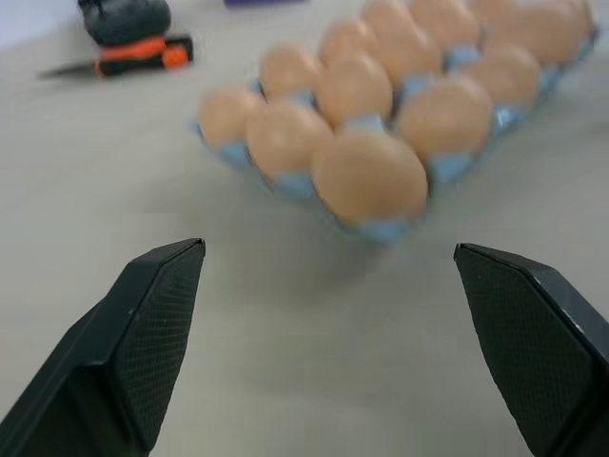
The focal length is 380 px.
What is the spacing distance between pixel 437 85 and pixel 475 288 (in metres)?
0.109

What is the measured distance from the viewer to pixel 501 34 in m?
0.214

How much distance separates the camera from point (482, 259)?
90 millimetres

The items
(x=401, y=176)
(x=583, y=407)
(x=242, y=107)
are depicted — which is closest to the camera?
(x=583, y=407)

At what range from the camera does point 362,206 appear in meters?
0.148

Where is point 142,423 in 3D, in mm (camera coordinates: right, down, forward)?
(-28, 33, 64)

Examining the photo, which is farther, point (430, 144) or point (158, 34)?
point (158, 34)

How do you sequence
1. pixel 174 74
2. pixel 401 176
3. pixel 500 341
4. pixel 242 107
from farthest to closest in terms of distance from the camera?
pixel 174 74
pixel 242 107
pixel 401 176
pixel 500 341

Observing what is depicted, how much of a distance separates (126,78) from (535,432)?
46.2 centimetres

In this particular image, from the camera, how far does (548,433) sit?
6.5 cm

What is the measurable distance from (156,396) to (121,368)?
0.015 m

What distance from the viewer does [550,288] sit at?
6.9 centimetres

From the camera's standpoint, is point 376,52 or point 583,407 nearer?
point 583,407

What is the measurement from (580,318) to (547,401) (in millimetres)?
16

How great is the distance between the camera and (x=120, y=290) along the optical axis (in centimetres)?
6.7

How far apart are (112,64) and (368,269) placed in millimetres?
369

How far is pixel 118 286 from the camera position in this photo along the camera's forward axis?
6.8cm

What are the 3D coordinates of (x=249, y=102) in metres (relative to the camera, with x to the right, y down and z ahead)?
(-0.029, -0.067, 0.198)

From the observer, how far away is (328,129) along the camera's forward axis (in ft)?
0.594

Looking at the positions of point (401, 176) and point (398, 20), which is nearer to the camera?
point (401, 176)

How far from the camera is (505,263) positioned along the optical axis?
80 millimetres

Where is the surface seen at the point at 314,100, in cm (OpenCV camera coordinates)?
(0.6, -6.9, 20.1)

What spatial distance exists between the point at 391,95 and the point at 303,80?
5.5 cm
